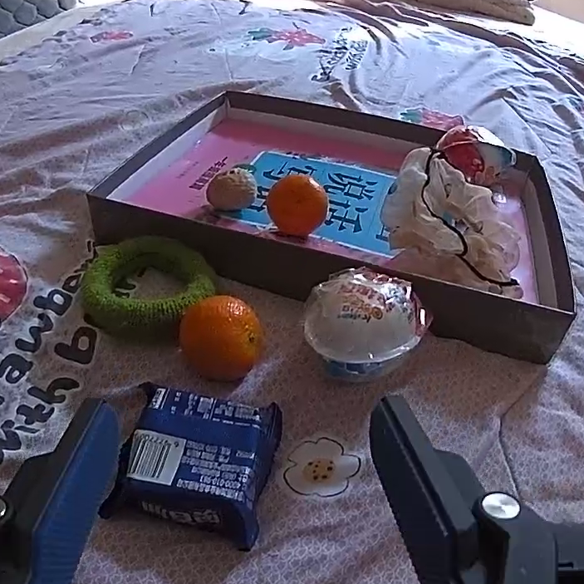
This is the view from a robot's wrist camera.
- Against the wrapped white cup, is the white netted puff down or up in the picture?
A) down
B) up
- B) up
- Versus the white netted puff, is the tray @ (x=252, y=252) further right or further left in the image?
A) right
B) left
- B) left
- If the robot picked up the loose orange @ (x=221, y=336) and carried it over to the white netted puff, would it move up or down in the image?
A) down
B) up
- B) up
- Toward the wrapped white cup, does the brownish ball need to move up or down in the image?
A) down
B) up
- A) down
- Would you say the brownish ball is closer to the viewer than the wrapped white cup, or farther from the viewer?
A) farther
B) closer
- A) farther
